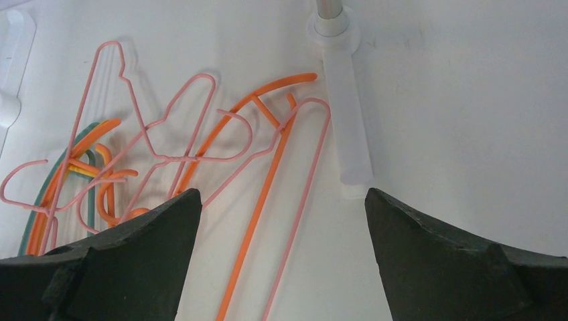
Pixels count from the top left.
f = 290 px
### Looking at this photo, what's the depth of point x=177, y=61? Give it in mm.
381 millimetres

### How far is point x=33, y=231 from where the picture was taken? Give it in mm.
312 millimetres

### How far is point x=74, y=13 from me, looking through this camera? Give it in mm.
475 millimetres

